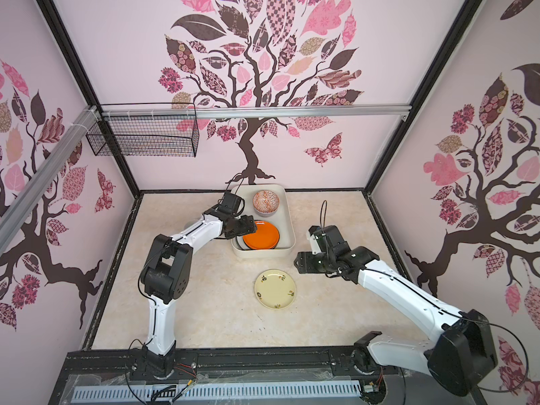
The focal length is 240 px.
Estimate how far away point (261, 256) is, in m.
0.978
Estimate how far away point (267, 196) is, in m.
1.124
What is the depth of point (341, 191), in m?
1.244
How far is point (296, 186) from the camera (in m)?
1.272
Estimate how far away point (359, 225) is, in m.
1.103
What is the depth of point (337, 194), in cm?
123.0
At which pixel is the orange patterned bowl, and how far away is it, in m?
(266, 203), 1.128 m
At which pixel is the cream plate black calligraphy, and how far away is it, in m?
(274, 288), 0.904 m
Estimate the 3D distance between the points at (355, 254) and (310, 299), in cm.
36.8
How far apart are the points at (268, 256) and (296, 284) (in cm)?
14.9
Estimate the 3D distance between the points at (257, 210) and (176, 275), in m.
0.598
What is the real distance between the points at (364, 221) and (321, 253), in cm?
51.5
